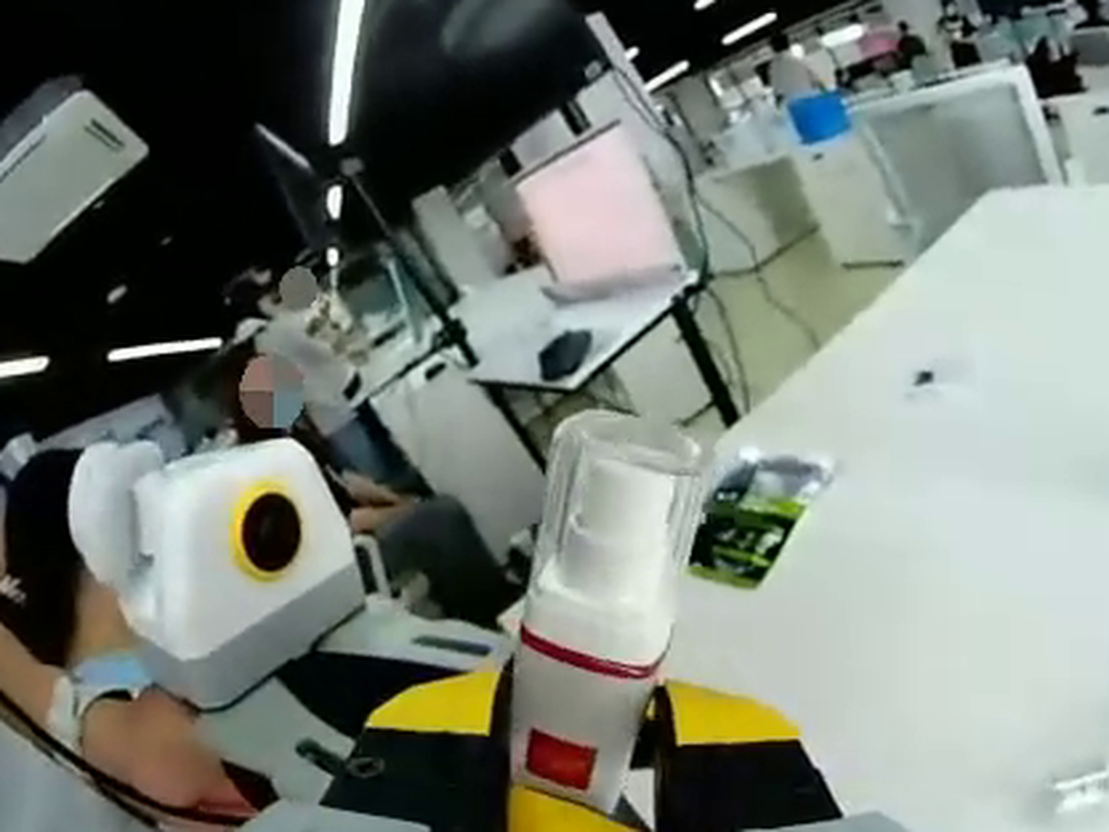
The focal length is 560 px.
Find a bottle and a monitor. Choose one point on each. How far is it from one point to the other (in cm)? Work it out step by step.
Bottle: pixel (623, 509), depth ≈ 9.8 cm
Monitor: pixel (591, 203), depth ≈ 79.2 cm
Difference in the image plane ≈ 34.7 cm
Depth difference = 79.2 − 9.8 = 69.4 cm
Distance = √(difference in the image plane² + depth difference²) = √(34.7² + 69.4²) = 77.6 cm
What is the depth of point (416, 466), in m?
1.797
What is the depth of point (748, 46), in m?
4.532
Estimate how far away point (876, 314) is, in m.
0.670
